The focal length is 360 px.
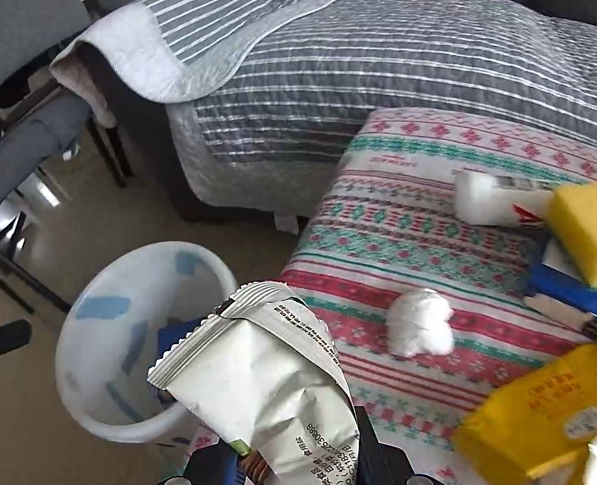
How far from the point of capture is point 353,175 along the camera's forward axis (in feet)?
1.013

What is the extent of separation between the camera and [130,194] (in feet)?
3.546

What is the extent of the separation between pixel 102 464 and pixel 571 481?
0.693 meters

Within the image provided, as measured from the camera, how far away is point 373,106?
39.5 cm

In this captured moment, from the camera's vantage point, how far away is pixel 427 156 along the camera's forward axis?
30.0 cm

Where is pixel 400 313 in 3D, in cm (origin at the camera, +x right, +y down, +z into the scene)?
(5.7, 3.8, 19.4)

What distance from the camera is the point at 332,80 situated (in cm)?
40.2

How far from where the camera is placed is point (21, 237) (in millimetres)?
1220

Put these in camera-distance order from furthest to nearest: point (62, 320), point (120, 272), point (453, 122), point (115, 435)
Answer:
point (62, 320), point (120, 272), point (453, 122), point (115, 435)

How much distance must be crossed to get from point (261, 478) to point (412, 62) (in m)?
0.407

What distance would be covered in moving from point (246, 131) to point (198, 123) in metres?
0.082

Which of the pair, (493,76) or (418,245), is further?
(493,76)

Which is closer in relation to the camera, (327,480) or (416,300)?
(327,480)

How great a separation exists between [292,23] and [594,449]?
620mm

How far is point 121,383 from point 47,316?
26.73 inches

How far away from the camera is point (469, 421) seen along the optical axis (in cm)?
13.3

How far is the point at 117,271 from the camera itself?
33.5 cm

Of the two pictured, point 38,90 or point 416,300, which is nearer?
point 416,300

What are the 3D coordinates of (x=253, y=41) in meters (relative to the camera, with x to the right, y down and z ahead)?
(-0.064, -0.300, 0.475)

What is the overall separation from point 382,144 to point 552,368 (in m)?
0.239

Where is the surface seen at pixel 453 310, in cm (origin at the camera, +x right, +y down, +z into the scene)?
(9.4, 3.8, 20.3)

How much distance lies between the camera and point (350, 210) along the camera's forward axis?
27.9cm

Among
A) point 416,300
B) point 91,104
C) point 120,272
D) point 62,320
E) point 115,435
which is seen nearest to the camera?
point 416,300
